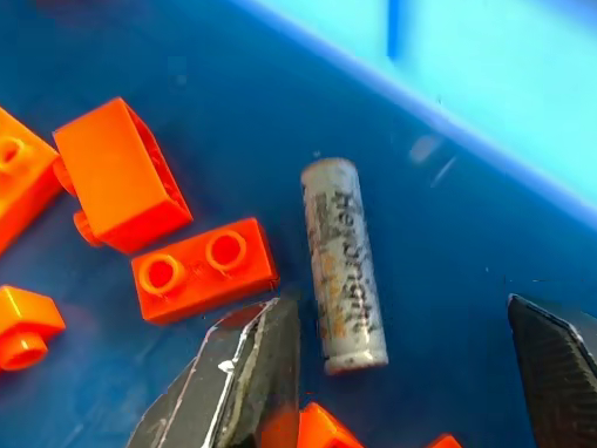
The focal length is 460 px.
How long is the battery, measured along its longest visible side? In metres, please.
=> My estimate is 0.049 m.
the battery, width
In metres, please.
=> roughly 0.014 m
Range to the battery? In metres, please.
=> Its depth is about 0.103 m.
